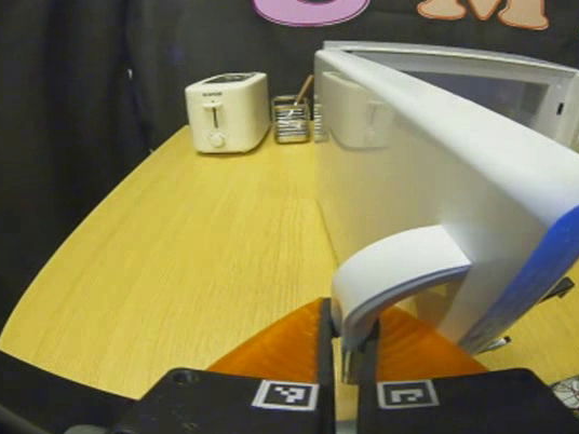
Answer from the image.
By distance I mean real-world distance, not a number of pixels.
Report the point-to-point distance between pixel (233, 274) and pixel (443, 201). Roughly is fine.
approx. 30 cm

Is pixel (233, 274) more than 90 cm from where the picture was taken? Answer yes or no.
no

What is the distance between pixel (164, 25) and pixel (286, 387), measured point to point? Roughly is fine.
approx. 87 cm

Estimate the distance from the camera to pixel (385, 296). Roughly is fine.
approx. 10 cm

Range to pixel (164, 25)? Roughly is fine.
approx. 67 cm

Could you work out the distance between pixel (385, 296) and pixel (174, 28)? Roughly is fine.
approx. 85 cm

